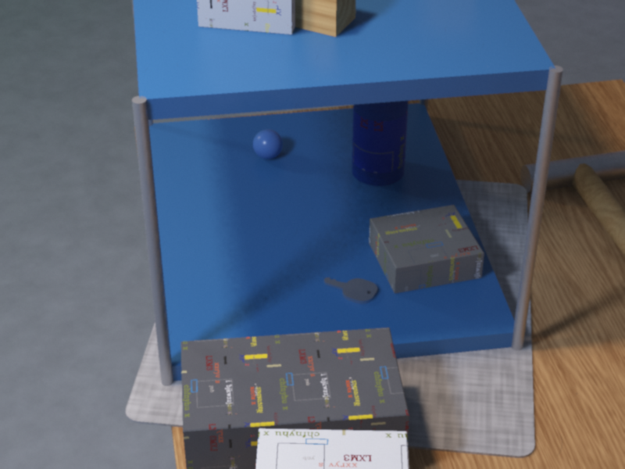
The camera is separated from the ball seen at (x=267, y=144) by 118 centimetres.
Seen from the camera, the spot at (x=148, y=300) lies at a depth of 234 centimetres.
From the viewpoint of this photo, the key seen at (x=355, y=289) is 103 centimetres away.
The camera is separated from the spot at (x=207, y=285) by 104 centimetres.
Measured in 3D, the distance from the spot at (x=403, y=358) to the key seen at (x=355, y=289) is 8 centimetres.
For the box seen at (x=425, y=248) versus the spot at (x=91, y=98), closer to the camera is the box seen at (x=425, y=248).
